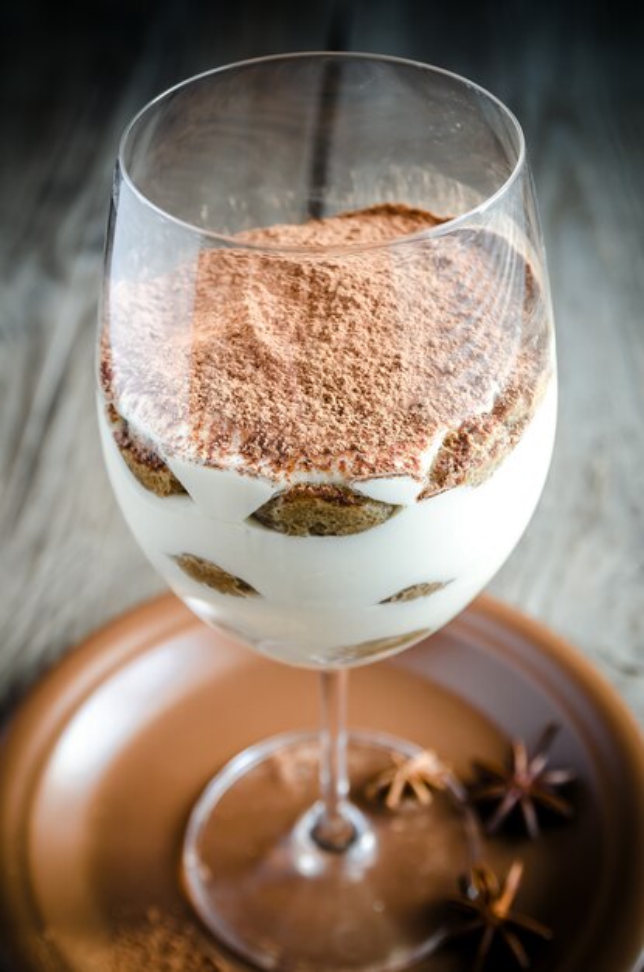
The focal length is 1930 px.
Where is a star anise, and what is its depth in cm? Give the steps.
Location: (523, 786)
Opposite edges: (475, 803), (570, 770)
Span in pixels = sqrt((570 - 475)**2 + (803 - 770)**2) = 101 px
True span ~ 2.4 cm
Depth = focal length * true span / span in pixels = 1930 * 2.4 / 101 = 45.9 cm
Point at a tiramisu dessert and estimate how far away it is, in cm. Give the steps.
Location: (332, 424)
Opposite edges: (146, 551), (540, 284)
Span in pixels = sqrt((540 - 146)**2 + (551 - 284)**2) = 476 px
True span ~ 8.9 cm
Depth = focal length * true span / span in pixels = 1930 * 8.9 / 476 = 36.1 cm
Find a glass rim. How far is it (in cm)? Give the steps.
Location: (325, 249)
Opposite edges: (117, 159), (523, 156)
Span in pixels = sqrt((523 - 117)**2 + (159 - 156)**2) = 406 px
True span ~ 7.5 cm
Depth = focal length * true span / span in pixels = 1930 * 7.5 / 406 = 35.7 cm
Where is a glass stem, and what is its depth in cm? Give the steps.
Location: (334, 764)
Opposite edges: (334, 671), (334, 850)
Span in pixels = 850 - 671 = 179 px
True span ~ 4.2 cm
Depth = focal length * true span / span in pixels = 1930 * 4.2 / 179 = 45.3 cm
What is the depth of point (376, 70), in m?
0.414
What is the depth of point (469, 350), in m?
0.362
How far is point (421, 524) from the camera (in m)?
0.362
